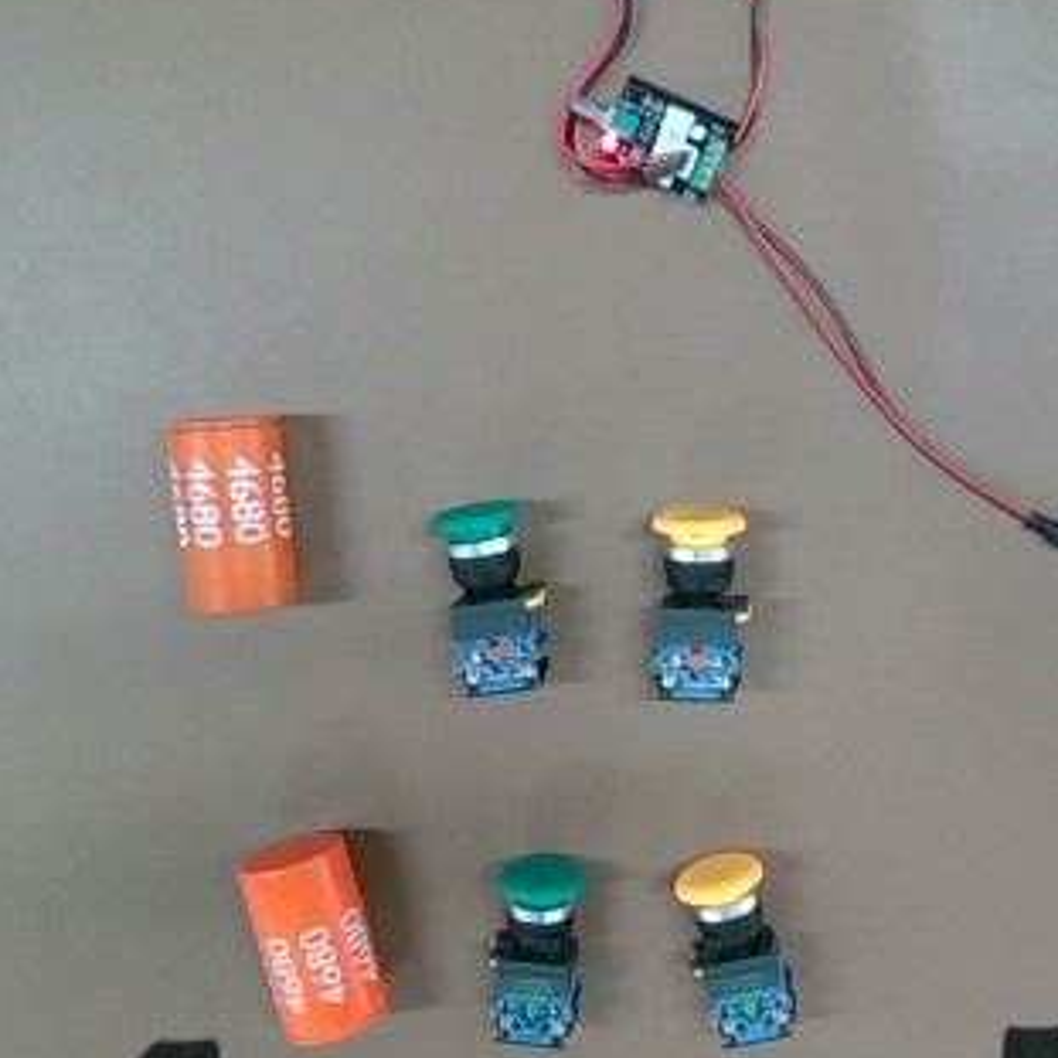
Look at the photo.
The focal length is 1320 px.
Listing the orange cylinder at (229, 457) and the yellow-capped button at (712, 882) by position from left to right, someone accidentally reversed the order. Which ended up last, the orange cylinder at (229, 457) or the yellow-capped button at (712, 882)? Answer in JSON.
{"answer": "the orange cylinder"}
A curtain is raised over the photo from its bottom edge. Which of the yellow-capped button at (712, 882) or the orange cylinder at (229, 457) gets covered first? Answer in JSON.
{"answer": "the yellow-capped button"}
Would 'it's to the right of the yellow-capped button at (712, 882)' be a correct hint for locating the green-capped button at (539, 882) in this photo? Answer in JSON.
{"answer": "no"}
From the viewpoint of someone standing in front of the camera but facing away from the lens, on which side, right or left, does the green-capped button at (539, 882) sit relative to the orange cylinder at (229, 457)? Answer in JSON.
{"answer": "right"}
